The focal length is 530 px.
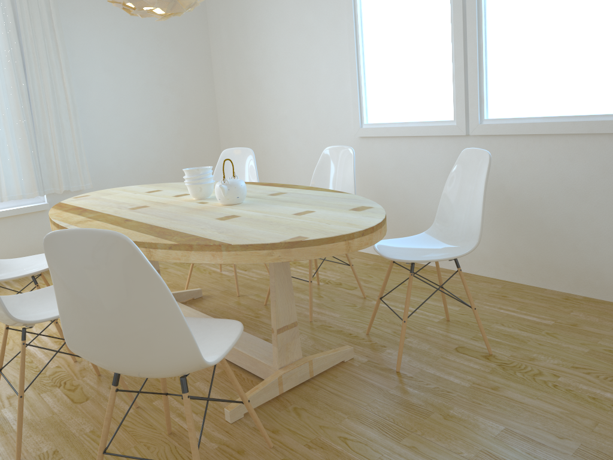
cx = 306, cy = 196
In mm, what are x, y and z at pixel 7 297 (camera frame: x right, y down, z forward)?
(-1215, 412, 2153)

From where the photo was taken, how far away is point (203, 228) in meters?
1.99

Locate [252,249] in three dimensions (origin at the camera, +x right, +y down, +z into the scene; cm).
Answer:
(-17, 17, 170)

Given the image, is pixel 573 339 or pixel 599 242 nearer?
pixel 573 339

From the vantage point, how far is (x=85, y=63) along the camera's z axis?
442cm

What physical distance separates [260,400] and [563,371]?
1237mm

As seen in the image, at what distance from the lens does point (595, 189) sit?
2.78 meters

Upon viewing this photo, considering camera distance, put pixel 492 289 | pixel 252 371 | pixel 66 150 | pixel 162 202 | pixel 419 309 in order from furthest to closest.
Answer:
pixel 66 150, pixel 492 289, pixel 419 309, pixel 162 202, pixel 252 371

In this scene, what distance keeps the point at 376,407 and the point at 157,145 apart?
3.55 meters

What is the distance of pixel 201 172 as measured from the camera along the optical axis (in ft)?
8.63

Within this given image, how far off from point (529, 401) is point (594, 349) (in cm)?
56

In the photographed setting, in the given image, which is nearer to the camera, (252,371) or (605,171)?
(252,371)

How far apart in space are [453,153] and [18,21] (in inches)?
132

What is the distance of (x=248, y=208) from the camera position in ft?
7.66

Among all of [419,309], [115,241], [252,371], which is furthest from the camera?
[419,309]

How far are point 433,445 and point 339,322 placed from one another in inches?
43.2

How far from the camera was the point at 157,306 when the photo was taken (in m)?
1.31

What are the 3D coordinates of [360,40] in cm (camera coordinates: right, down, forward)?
(39, -111, 378)

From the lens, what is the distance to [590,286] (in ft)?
9.47

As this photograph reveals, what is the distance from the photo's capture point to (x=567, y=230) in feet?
9.61

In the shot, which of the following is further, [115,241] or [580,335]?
[580,335]

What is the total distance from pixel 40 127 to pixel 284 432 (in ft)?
10.9

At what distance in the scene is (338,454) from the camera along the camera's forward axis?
5.78 ft
